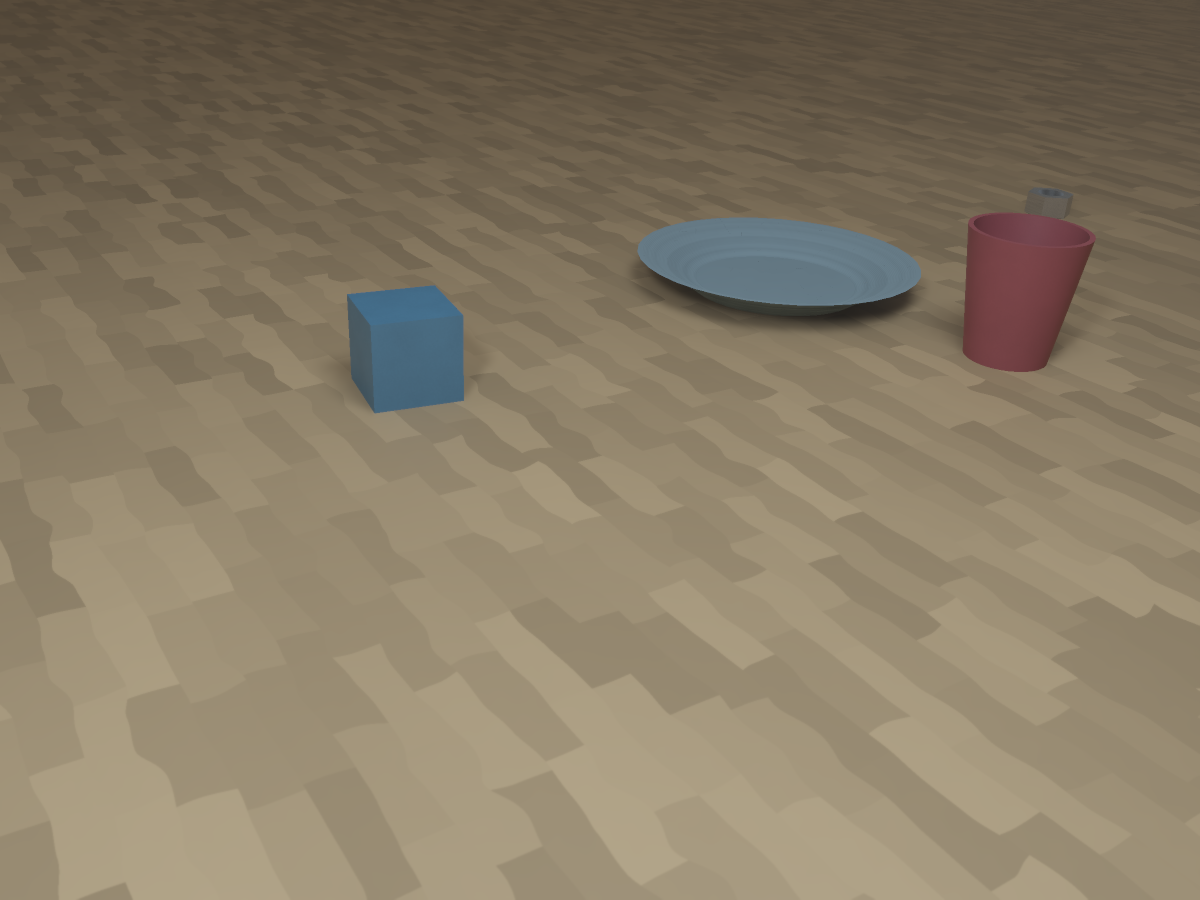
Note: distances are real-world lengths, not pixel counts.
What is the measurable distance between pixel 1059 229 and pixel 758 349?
0.184m

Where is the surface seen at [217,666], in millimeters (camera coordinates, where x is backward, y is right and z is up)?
(-410, -131, -74)

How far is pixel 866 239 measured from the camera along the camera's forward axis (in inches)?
32.77

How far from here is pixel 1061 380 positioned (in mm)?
670

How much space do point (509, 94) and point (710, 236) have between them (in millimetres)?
593

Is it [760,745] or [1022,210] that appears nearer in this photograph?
[760,745]

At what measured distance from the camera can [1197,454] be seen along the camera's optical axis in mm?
593

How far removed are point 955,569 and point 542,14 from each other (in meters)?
1.697

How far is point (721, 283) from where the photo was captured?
78.2 cm

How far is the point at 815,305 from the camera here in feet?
2.307

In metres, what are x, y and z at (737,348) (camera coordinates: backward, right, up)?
(-0.692, 0.079, 0.059)

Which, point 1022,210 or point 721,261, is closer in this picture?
point 721,261

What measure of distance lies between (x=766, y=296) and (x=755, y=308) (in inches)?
1.19

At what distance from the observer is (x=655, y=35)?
5.969ft

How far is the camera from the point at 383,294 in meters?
0.612

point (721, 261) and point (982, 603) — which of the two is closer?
point (982, 603)

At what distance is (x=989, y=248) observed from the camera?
2.138 ft
